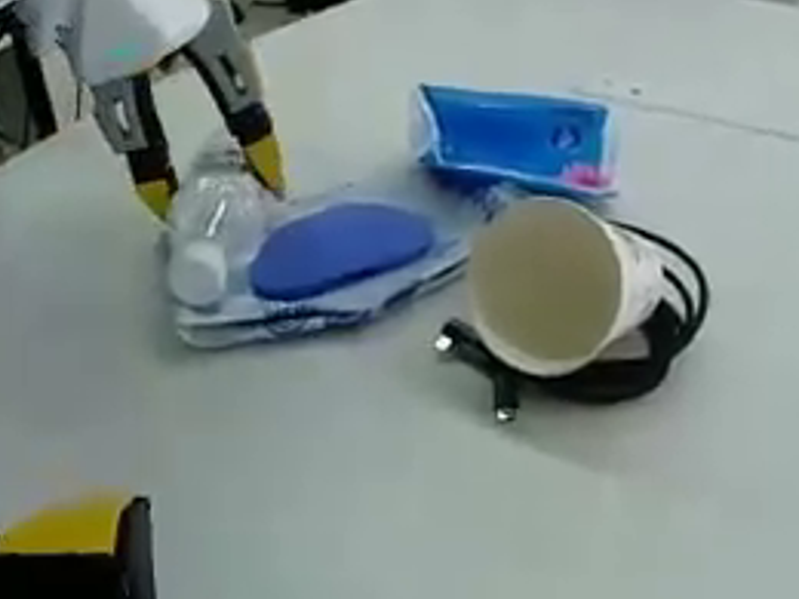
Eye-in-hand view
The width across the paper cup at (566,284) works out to 7.0 cm.
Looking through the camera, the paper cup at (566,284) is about 25.6 cm away.
